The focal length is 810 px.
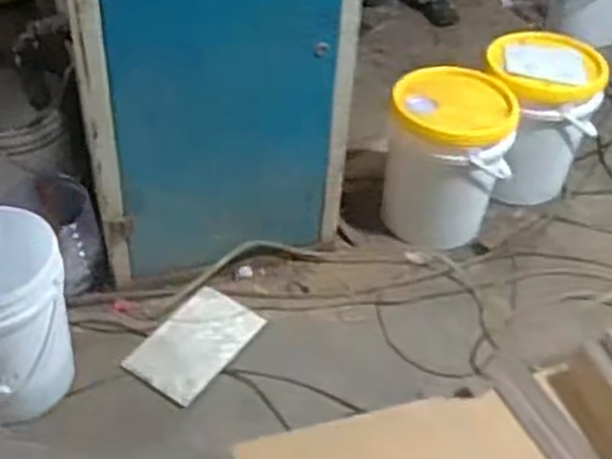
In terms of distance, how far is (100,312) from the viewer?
1995 mm

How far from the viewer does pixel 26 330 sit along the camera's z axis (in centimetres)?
160.8

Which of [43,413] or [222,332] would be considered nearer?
[43,413]

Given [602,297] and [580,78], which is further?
[580,78]

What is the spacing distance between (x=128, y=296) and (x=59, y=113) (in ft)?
1.64

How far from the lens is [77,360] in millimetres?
1872

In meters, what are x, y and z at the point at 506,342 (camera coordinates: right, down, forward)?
(0.464, 0.265, 1.959)

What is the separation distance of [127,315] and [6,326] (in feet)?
1.46

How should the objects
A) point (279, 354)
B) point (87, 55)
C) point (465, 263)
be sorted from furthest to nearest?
point (465, 263), point (279, 354), point (87, 55)

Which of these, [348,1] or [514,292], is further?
[514,292]

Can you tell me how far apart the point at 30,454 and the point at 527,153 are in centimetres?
152.0

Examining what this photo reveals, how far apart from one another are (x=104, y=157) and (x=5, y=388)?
0.54 meters

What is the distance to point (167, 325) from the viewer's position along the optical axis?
6.418 ft

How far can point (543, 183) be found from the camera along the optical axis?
2.35 m

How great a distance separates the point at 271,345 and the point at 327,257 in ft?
1.10

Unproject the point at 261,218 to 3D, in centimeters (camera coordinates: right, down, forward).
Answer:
(-11.5, -2.7, 207.7)

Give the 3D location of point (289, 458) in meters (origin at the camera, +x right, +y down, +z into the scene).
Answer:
(-0.033, 0.425, 1.512)

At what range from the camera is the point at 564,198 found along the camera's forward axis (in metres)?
2.39

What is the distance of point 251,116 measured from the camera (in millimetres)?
1930

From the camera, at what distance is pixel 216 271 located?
6.755 ft

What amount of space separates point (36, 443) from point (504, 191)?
1.45 metres

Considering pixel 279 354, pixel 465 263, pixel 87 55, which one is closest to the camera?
pixel 87 55

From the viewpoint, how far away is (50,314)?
1.64 meters
